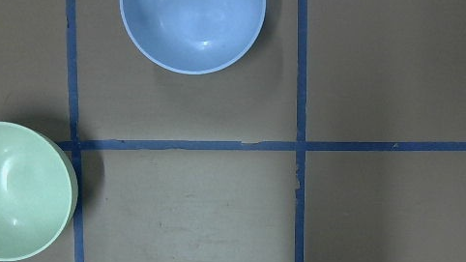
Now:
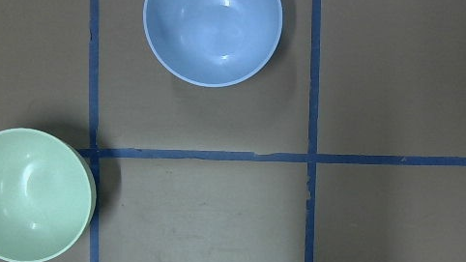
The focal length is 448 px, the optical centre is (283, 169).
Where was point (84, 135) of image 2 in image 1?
[64, 127]
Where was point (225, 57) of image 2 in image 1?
[208, 42]
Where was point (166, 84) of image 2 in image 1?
[148, 72]
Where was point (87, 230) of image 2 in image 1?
[70, 225]
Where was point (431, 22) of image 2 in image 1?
[422, 2]
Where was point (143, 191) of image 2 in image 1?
[127, 184]
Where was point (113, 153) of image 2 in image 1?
[95, 145]
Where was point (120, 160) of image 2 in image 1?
[102, 152]
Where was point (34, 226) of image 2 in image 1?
[15, 222]
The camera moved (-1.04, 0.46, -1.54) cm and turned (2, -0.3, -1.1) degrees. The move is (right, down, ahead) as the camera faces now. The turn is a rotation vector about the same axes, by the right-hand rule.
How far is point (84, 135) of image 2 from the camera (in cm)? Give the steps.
Same point in image 1: (64, 127)
Lens distortion: small
With the camera's turn undone = (64, 127) rotated by (-2, 0.3, 1.1) degrees = (68, 139)
Shift in x = 68 - 84 = -16 px
Pixels from centre = 68 - 283 = -215 px
Depth = (focal length · move right - pixels from centre · move ahead) / shift = (448 · (-1.04) - (-215) · (-1.54)) / (-16) = (-465.92 - 331.1) / (-16) = -797.02 / (-16) = 49.8 cm
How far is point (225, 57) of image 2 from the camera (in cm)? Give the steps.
Same point in image 1: (208, 42)
Lens distortion: small
With the camera's turn undone = (208, 42) rotated by (-2, 0.3, 1.1) degrees = (213, 57)
Shift in x = 213 - 225 = -12 px
Pixels from centre = 213 - 283 = -70 px
Depth = (focal length · move right - pixels from centre · move ahead) / shift = (448 · (-1.04) - (-70) · (-1.54)) / (-12) = (-465.92 - 107.8) / (-12) = -573.72 / (-12) = 47.8 cm
